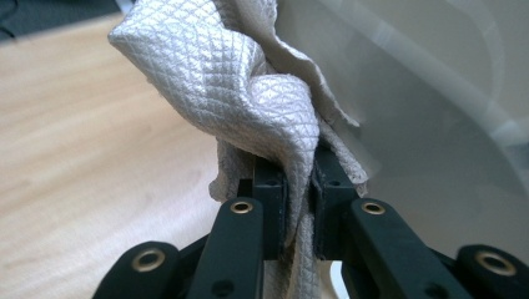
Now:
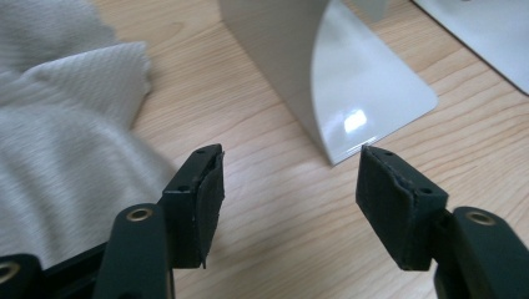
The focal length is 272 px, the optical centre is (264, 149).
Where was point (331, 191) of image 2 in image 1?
out of view
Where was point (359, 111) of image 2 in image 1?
hidden
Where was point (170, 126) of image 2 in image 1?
hidden
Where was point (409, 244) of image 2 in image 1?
on the gripper
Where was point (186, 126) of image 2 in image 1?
hidden
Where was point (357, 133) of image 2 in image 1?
hidden
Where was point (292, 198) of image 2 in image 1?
out of view
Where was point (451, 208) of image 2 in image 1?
on the gripper
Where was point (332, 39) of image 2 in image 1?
hidden
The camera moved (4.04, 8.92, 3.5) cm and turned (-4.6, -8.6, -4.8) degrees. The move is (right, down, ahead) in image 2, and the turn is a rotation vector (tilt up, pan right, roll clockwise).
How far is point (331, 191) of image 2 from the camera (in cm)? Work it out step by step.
In image 1: out of view, so can't triangulate
Depth by eye ≈ 14.2 cm
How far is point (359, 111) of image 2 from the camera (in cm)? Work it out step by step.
In image 1: hidden, so can't triangulate
Depth by eye ≈ 16.3 cm
